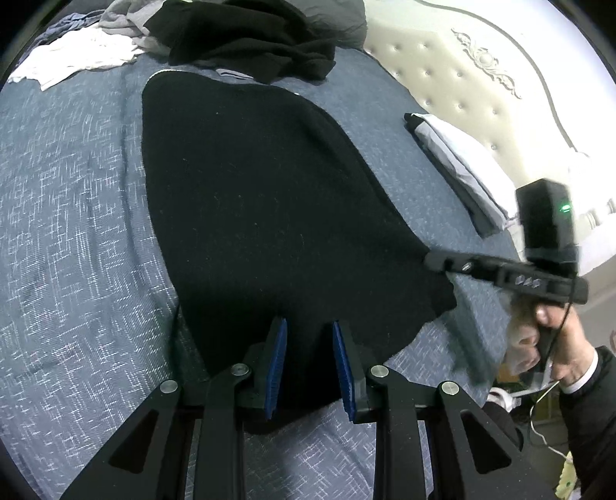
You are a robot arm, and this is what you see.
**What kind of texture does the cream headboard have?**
Button-tufted padding

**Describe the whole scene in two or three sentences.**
A black garment is spread out on a bed with a blue-grey cover, with the blue-tipped jaws of a gripper over its near edge. On the right, a person's hand holds another black gripper device that reaches the garment's side. Crumpled clothes lie at the far left of the bed, a folded stack of fabric sits on the right, and a cream tufted headboard stands behind.

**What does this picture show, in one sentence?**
Two grippers, one of them hand-held by a person in view, are at the edges of a black garment laid out on a bed.

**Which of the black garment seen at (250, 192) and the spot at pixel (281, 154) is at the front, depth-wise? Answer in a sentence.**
Depth-wise, of the black garment seen at (250, 192) and the spot at pixel (281, 154), the nearer is the black garment seen at (250, 192).

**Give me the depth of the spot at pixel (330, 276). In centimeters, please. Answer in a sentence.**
As far as I can tell, the spot at pixel (330, 276) is 16.5 centimetres from the camera.

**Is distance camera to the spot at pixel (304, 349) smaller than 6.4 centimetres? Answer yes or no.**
No

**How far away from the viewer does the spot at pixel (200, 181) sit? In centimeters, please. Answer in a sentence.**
The spot at pixel (200, 181) lies at roughly 14.6 centimetres from the camera.

